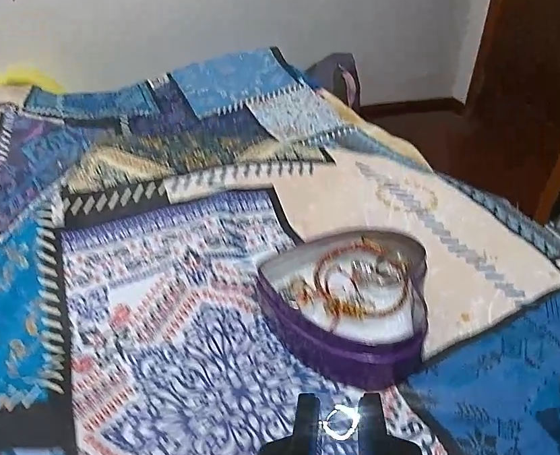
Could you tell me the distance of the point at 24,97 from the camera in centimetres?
62.1

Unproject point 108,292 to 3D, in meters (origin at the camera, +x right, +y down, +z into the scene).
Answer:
(-0.112, 0.038, 0.250)

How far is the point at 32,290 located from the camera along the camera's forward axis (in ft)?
0.78

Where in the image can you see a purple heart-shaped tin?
(341, 307)

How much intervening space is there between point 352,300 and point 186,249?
0.390 ft

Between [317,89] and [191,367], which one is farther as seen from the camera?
[317,89]

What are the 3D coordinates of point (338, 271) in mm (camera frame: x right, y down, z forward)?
(34, 25, 240)

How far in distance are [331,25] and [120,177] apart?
1.48 metres

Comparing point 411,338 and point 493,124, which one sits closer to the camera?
point 411,338

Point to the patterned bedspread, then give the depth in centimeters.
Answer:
(138, 340), 22.2 centimeters

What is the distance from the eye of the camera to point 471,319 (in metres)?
0.23

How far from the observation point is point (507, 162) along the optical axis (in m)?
1.73

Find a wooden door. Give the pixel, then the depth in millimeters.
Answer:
(556, 37), 1391 millimeters

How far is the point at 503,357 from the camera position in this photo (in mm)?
194

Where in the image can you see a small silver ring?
[339, 422]

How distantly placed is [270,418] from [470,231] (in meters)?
0.21

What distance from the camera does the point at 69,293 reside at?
246mm

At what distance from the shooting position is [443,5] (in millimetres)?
1686

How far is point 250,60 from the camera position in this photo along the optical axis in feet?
2.47

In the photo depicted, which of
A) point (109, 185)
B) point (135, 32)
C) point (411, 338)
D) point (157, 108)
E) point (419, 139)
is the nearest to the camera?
point (411, 338)

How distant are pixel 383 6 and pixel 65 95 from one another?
1.37 meters
